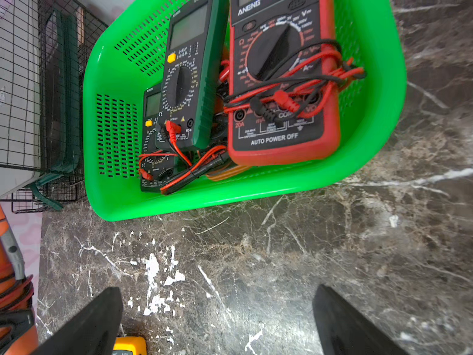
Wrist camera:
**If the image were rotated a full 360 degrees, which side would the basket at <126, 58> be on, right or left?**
Left

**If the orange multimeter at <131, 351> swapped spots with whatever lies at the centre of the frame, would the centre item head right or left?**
Left

